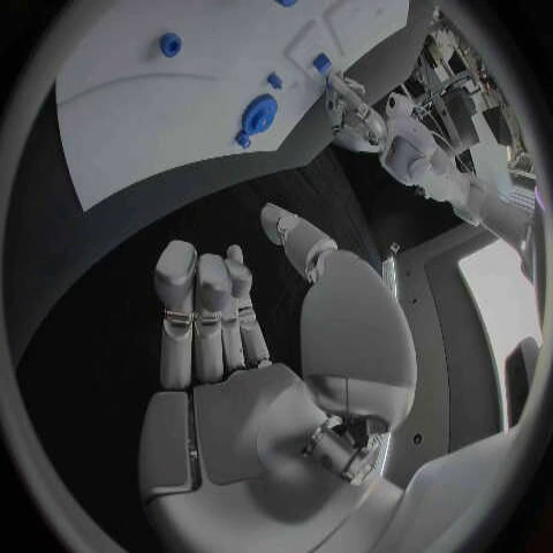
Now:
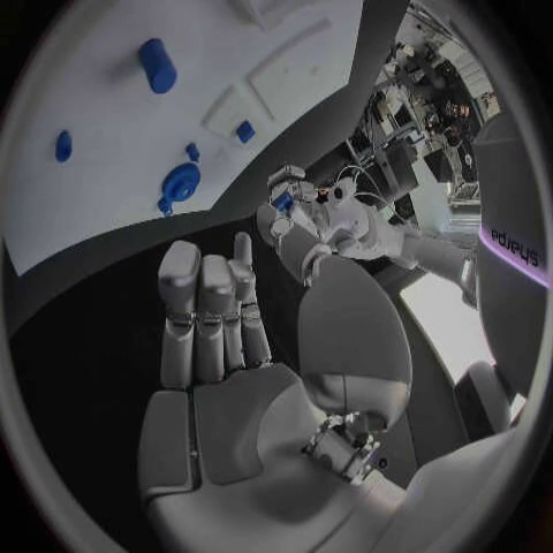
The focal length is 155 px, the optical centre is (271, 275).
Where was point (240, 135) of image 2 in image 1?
[316, 66]
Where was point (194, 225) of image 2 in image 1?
[260, 167]
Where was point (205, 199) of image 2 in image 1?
[275, 138]
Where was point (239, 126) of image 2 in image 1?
[315, 57]
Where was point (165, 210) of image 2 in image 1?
[243, 142]
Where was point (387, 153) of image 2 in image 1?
[445, 101]
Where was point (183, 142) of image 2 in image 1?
[266, 71]
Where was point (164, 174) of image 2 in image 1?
[246, 103]
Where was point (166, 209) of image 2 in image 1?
[244, 141]
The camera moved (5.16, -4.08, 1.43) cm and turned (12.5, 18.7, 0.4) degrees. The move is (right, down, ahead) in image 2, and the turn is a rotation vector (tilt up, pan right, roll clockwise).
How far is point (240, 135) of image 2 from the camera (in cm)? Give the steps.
Match in image 1: (316, 66)
Lens distortion: too large to triangulate
Depth by eye ≈ 17.4 cm
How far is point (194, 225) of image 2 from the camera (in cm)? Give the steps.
Match in image 1: (260, 167)
Lens distortion: too large to triangulate
Depth by eye ≈ 39.3 cm
